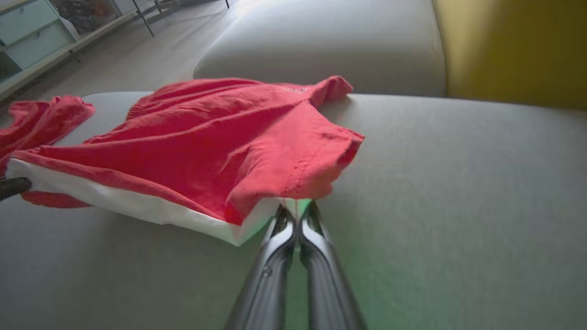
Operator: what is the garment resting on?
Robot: a grey padded surface
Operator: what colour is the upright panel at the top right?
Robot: yellow
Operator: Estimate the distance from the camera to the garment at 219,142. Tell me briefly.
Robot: Roughly 0.209 m.
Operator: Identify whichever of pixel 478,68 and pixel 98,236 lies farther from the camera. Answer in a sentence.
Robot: That would be pixel 478,68.
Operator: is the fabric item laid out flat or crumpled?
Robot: crumpled
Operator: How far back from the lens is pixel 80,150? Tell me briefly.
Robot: Estimated at 0.189 m.
